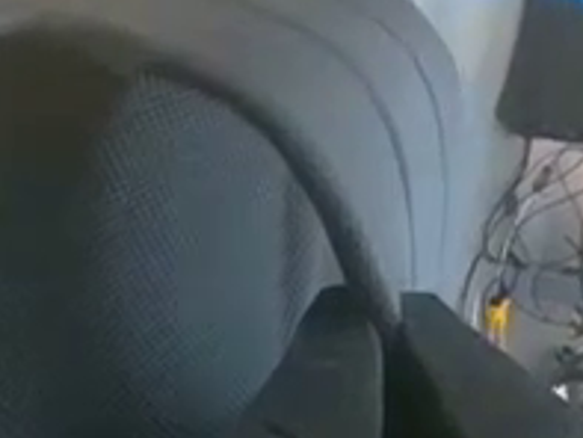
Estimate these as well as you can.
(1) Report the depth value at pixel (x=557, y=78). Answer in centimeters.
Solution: 254.9 centimeters.
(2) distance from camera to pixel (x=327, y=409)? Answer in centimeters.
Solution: 7.7 centimeters.
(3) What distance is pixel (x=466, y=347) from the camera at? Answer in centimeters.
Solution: 9.0 centimeters.
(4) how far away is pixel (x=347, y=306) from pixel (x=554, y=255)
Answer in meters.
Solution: 2.815 meters.
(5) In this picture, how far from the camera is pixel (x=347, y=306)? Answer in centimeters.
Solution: 10.1 centimeters.
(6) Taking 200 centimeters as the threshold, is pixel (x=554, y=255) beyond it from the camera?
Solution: Yep.
